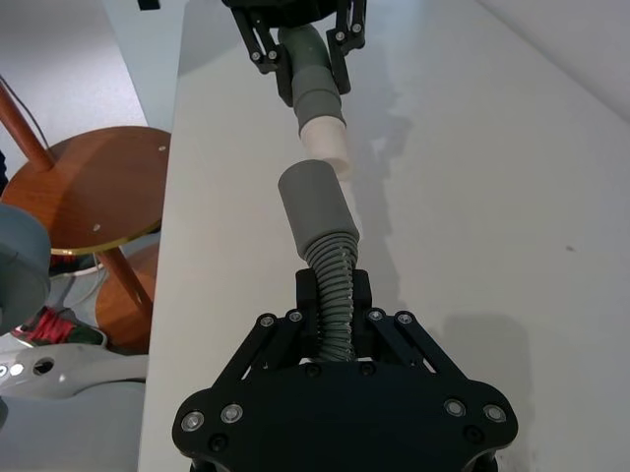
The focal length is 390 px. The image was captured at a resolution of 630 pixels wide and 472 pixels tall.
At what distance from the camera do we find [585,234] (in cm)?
32.0

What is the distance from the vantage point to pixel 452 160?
387 mm

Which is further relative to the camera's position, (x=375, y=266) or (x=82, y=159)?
(x=82, y=159)

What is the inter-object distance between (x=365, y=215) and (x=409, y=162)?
0.280ft

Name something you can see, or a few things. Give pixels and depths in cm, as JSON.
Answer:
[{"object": "wooden stool", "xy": [99, 188], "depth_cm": 89.7}]

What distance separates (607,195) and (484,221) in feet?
0.39

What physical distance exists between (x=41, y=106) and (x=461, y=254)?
2.72 metres

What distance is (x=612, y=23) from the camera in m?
0.41

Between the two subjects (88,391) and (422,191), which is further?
(88,391)

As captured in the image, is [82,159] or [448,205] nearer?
[448,205]

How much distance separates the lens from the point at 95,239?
801 mm

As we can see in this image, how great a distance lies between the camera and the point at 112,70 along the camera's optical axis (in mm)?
2406

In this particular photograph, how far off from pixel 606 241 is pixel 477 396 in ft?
0.92

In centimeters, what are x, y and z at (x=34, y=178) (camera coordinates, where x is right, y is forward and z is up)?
(-69.7, 94.6, 14.2)

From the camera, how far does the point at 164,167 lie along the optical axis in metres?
0.92

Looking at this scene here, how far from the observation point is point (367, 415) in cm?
10.7

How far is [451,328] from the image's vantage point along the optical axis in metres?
0.27

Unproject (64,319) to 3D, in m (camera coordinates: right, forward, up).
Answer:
(-0.853, 1.295, -0.282)
